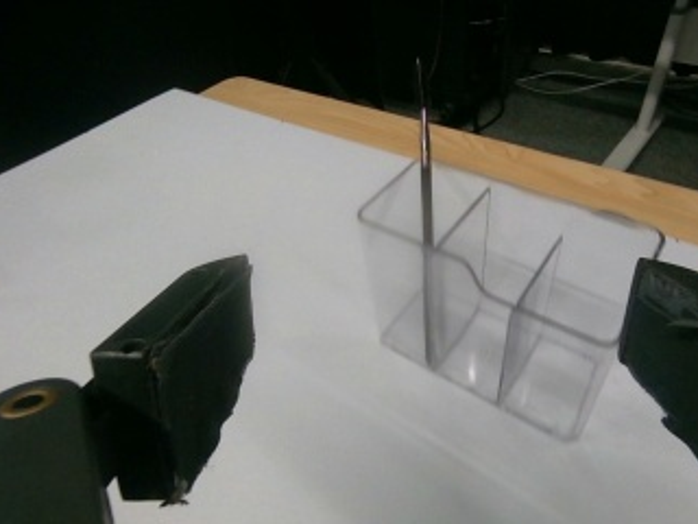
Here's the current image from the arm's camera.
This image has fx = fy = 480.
Guess how far the spot at column 308, row 346 is from the lens. Use m. Roughly is fine.
0.31 m
For the log: distance between the spot at column 53, row 70 and the thin pen at pixel column 426, row 219, in m? Roughly is fine.
1.00 m
How long would a straight line from the spot at column 308, row 346 to the spot at column 480, row 256 be, in m? Roughly is fine.
0.12 m
